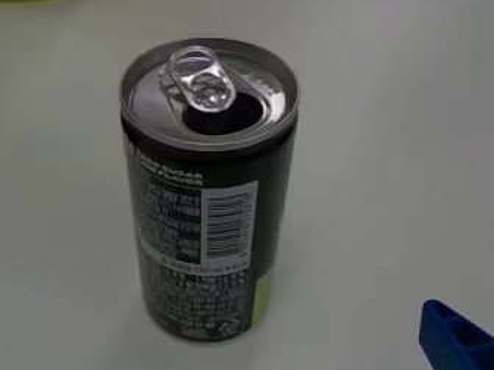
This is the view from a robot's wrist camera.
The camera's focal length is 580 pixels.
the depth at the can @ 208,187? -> 161 millimetres.
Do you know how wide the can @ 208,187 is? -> 48 millimetres.
